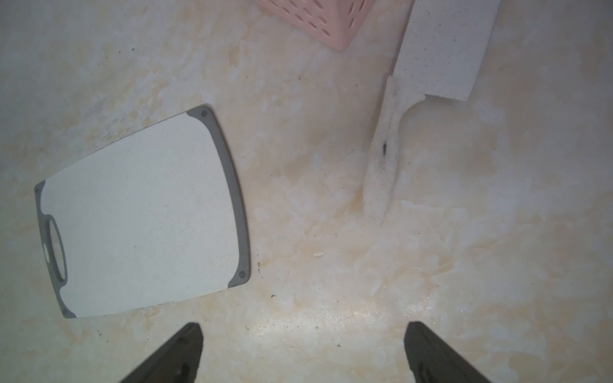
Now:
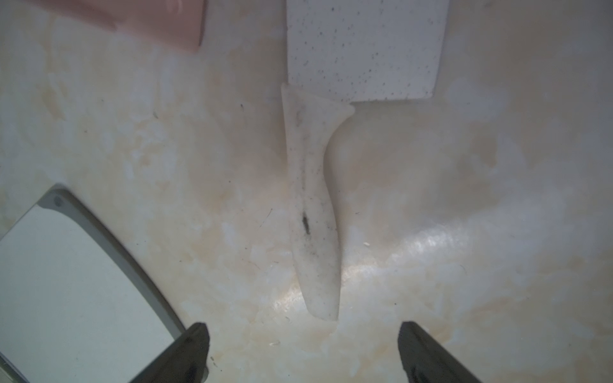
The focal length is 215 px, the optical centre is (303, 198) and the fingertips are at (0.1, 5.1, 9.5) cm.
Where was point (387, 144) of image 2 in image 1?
[437, 124]
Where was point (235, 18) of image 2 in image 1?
[369, 41]
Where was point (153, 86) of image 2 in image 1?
[305, 62]
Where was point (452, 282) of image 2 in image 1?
[460, 222]
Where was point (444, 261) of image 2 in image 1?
[457, 206]
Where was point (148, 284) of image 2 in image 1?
[237, 188]
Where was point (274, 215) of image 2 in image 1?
[353, 154]
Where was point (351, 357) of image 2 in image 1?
[376, 276]
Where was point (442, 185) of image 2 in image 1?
[463, 155]
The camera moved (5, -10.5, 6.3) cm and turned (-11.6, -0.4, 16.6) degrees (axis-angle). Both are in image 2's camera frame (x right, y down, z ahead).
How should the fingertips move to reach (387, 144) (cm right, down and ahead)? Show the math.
In image 1: (437, 124)
Lens distortion: small
Corrected for the turn = (437, 124) rotated by (11.6, 0.4, -16.6) degrees = (418, 29)
Parallax in y = 29 - 144 = -115 px
Pixels from centre = 29 - 198 = -169 px
Depth = (focal length · move down - pixels from centre · move ahead) / parallax = (215 · (-10.5) - (-169) · 6.3) / (-115) = (-2257.5 - (-1064.7)) / (-115) = -1192.8 / (-115) = 10.4 cm
Right of the camera ≈ 4.1 cm
Down from the camera ≈ -2.4 cm
Offset = (right, down, depth) - fingertips = (4.1, -2.4, 10.4) - (0.1, 5.1, 9.5) = (4.0, -7.5, 0.9) cm
Between the fingers? no
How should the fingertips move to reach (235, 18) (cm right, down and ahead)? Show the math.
In image 1: (369, 41)
Lens distortion: small
Corrected for the turn = (369, 41) rotated by (11.6, 0.4, -16.6) degrees = (320, -55)
Parallax in x = 320 - 235 = 85 px
Pixels from centre = 320 - 303 = 17 px
Depth = (focal length · move right - pixels from centre · move ahead) / parallax = (215 · 5 - 17 · 6.3) / 85 = (1075 - 107.1) / 85 = 967.9 / 85 = 11.4 cm
Right of the camera ≈ -3.6 cm
Down from the camera ≈ -8.9 cm
Offset = (right, down, depth) - fingertips = (-3.6, -8.9, 11.4) - (0.1, 5.1, 9.5) = (-3.7, -14.0, 1.9) cm
Between the fingers? no
